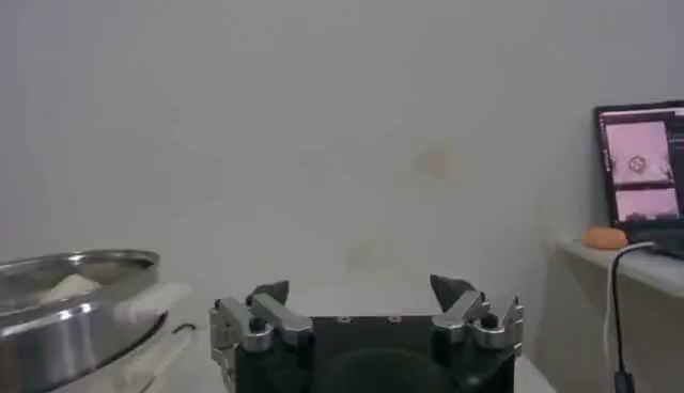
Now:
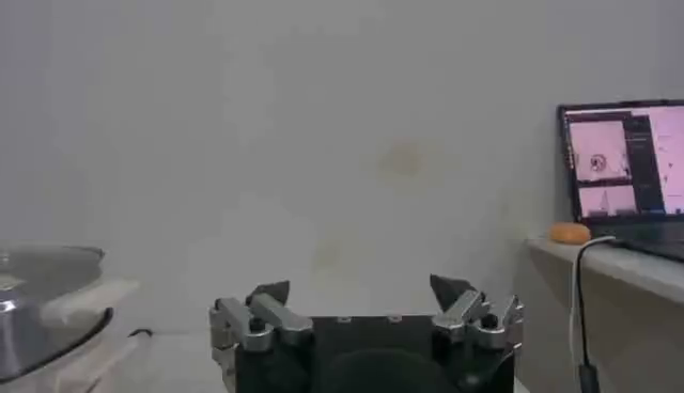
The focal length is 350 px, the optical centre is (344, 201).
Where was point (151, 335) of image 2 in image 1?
[194, 330]
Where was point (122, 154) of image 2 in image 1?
[167, 161]
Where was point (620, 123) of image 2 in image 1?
[661, 124]
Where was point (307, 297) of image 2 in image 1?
[336, 297]
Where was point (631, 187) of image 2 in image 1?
[672, 190]
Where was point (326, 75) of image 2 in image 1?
[358, 82]
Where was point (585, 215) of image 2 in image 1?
[622, 219]
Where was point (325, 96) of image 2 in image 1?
[357, 103]
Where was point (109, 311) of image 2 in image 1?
[166, 312]
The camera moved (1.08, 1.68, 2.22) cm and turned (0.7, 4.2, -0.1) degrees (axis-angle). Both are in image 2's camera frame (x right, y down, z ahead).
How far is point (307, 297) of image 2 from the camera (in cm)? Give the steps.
In image 1: (336, 297)
Lens distortion: small
Corrected for the turn = (336, 297) rotated by (-0.7, -4.2, 0.1) degrees = (310, 302)
Shift in y = 302 - 297 = 5 px, too small to triangulate
Depth by eye ≈ 70.9 cm
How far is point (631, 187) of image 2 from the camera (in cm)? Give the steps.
In image 1: (672, 190)
Lens distortion: small
Corrected for the turn = (672, 190) rotated by (-0.7, -4.2, 0.1) degrees = (627, 195)
Shift in y = 195 - 187 = 8 px, too small to triangulate
Depth by eye ≈ 69.1 cm
